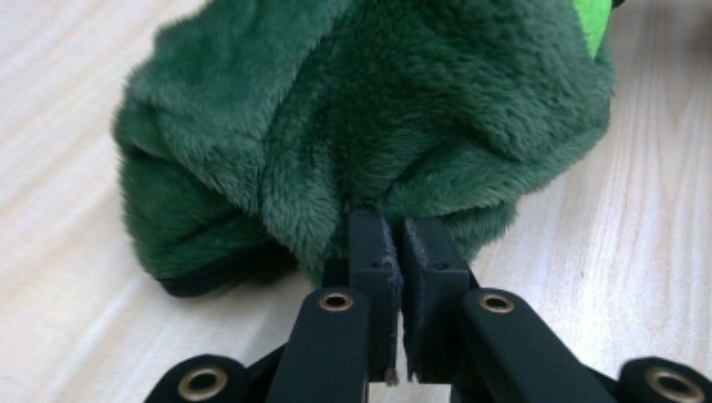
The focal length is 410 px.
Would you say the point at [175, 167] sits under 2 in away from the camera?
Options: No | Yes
No
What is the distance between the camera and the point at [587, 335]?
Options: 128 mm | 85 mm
128 mm
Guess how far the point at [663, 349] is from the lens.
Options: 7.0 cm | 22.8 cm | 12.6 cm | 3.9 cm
12.6 cm
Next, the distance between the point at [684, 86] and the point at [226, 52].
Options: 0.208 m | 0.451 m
0.208 m
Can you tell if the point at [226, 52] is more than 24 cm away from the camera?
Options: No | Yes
No
